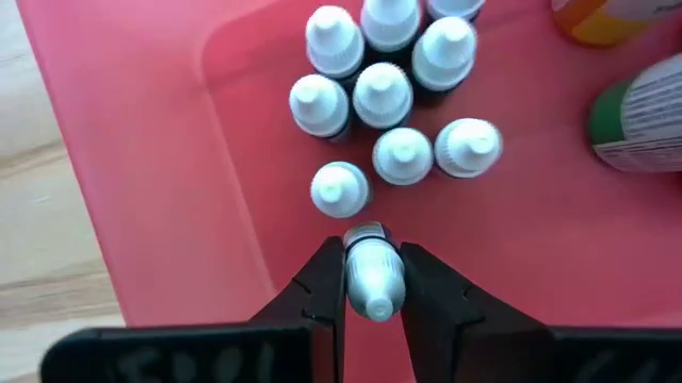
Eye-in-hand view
<question>Would the small bottle @ x=470, y=138 get closer to the centre if the camera's view shifted right?</question>
<answer>Yes</answer>
<question>Scanning sideways across the image, starting from which edge, left or right, would the small bottle @ x=470, y=138 turn up sooner?</question>
<answer>Right</answer>
